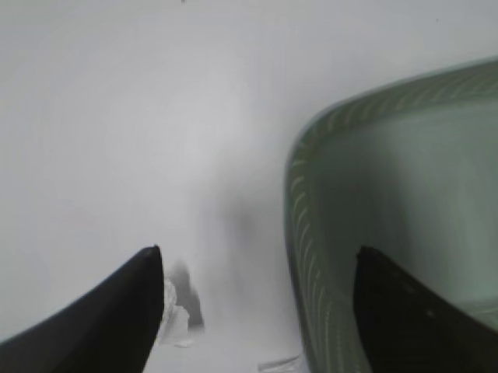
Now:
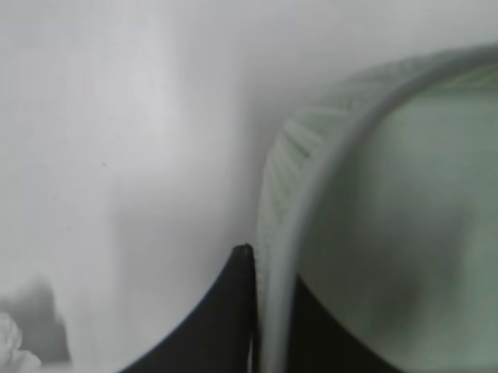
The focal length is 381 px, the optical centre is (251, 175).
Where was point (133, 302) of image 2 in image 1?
[242, 274]
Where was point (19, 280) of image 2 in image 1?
[167, 266]
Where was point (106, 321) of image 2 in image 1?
[226, 289]
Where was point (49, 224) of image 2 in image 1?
[184, 224]
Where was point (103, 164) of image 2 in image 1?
[215, 180]
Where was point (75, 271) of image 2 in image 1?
[202, 255]
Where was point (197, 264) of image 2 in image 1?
[282, 241]
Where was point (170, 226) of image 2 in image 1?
[261, 216]
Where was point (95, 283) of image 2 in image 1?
[216, 262]
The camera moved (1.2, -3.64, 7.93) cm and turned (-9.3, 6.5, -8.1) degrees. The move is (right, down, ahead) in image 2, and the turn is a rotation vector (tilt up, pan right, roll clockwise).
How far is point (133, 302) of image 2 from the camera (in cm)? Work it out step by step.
Match in image 1: (242, 274)
Lens distortion: small
With the camera's turn undone = (242, 274) rotated by (9.3, -6.5, 8.1) degrees = (190, 206)
Shift in y = 206 - 302 = -96 px
Pixels from centre = 206 - 175 = 31 px
Depth = (focal length * move down - pixels from centre * move ahead) / shift = (381 * (-3.64) - 31 * 7.93) / (-96) = (-1386.84 - 245.83) / (-96) = -1632.67 / (-96) = 17.0 cm
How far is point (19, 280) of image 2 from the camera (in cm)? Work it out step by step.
Match in image 1: (167, 266)
Lens distortion: small
With the camera's turn undone = (167, 266) rotated by (9.3, -6.5, 8.1) degrees = (115, 189)
Shift in x = 115 - 19 = 96 px
Pixels from centre = 115 - 251 = -136 px
Depth = (focal length * move right - pixels from centre * move ahead) / shift = (381 * 1.2 - (-136) * 7.93) / 96 = (457.2 - (-1078.48)) / 96 = 1535.68 / 96 = 16.0 cm
